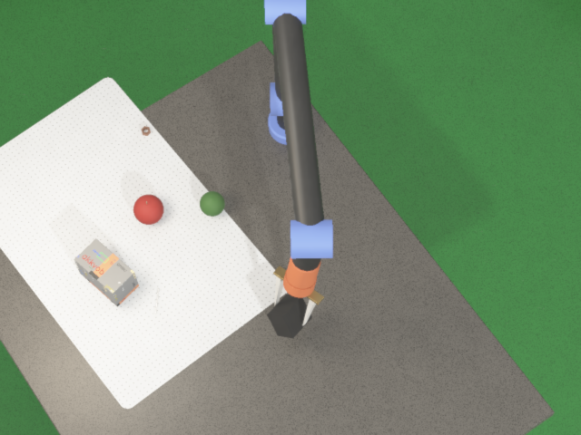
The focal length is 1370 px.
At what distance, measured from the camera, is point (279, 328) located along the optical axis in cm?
289.7

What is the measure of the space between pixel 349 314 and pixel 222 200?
38.0 cm

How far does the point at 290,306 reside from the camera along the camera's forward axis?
9.456 feet

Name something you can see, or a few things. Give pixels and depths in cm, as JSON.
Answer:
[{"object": "block", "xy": [289, 316], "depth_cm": 287.5}]

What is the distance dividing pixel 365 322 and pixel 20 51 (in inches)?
70.37

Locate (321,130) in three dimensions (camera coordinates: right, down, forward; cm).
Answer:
(7.2, -20.2, 317.3)

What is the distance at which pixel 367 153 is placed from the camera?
4095 millimetres

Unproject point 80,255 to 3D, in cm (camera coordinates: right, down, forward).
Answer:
(-45.4, 8.1, 296.5)

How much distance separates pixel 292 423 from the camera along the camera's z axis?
113.75 inches

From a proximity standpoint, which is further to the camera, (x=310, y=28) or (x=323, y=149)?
(x=310, y=28)

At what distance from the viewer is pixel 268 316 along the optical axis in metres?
2.895

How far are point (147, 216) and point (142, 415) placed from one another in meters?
0.442

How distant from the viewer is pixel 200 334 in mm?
2972

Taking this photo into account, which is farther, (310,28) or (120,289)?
(310,28)

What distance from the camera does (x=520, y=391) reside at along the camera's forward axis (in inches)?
114.55

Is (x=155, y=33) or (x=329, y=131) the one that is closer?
(x=329, y=131)

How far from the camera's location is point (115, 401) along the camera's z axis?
291.6 cm

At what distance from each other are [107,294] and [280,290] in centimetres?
39.2
